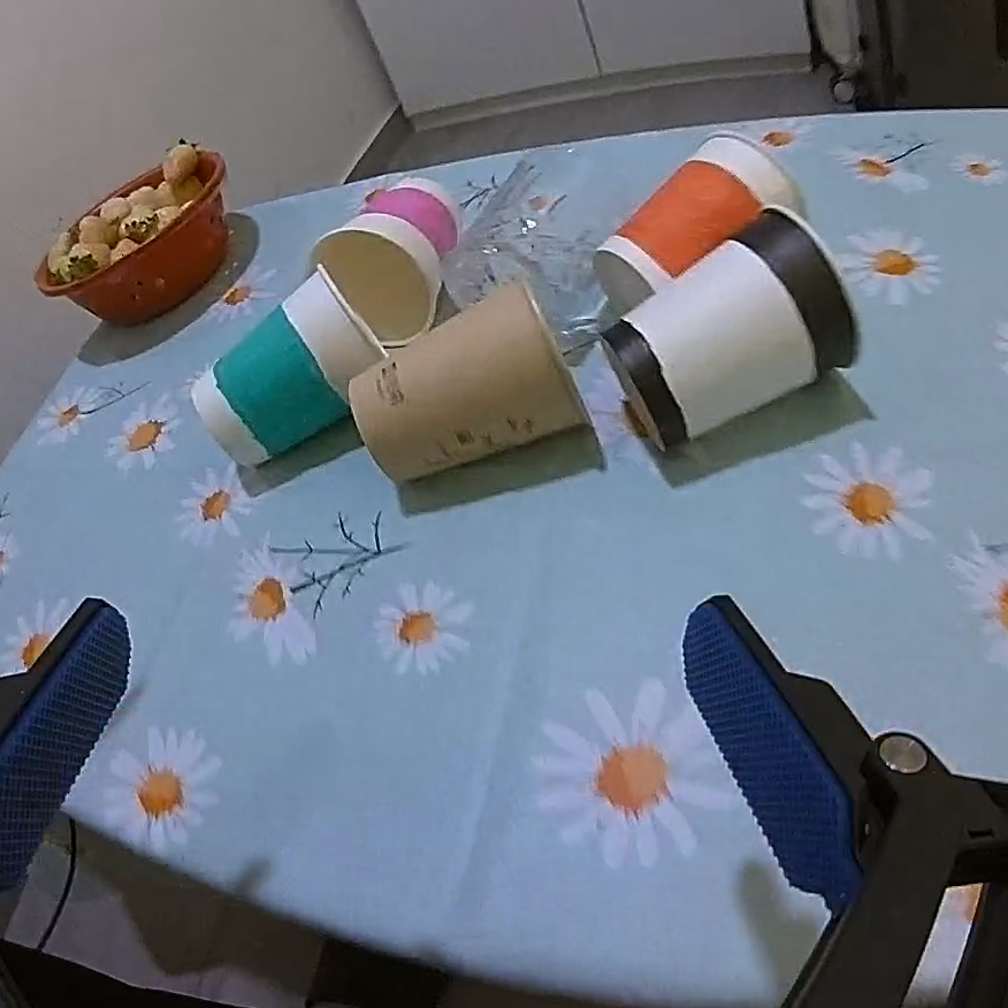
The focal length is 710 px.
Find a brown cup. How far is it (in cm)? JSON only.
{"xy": [474, 398], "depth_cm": 27.4}
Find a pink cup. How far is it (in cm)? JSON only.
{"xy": [394, 247], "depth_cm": 35.2}
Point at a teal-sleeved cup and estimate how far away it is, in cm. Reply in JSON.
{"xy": [284, 382], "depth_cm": 32.9}
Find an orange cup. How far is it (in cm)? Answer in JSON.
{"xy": [700, 203], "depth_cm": 28.5}
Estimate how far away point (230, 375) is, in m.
0.335
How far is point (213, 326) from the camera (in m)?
0.495
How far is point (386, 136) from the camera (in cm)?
164.5
